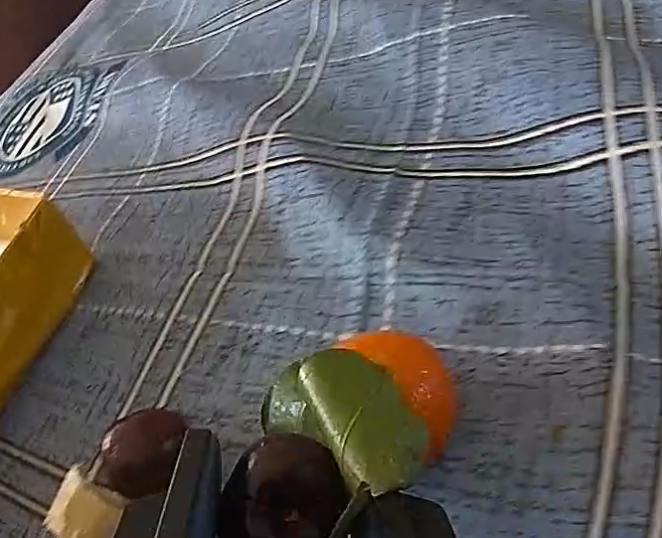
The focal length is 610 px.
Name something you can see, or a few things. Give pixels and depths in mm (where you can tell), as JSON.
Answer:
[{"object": "green leaf", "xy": [349, 419], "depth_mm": 114}, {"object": "dark plum", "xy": [279, 523], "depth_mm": 102}, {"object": "orange", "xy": [409, 384]}]

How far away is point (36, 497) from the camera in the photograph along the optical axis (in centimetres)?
18.6

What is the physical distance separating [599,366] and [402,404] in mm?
61

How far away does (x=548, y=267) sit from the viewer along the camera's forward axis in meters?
0.170

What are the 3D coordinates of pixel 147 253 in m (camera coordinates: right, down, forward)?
(-0.077, -0.007, 0.250)

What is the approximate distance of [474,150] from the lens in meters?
0.211

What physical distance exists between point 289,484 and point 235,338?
0.102 m

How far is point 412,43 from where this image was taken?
26.7 cm

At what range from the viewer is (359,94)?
0.867ft

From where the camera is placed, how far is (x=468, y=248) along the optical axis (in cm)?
18.4

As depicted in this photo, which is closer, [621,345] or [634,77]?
[621,345]

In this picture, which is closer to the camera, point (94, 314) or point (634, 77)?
point (634, 77)

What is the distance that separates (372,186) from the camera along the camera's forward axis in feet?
0.710

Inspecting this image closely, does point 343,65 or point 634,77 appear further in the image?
point 343,65

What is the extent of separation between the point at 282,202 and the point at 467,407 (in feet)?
0.367

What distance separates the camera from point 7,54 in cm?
123.5

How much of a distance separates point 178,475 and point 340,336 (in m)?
0.092

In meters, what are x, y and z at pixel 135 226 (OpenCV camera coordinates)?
(-0.088, -0.020, 0.268)
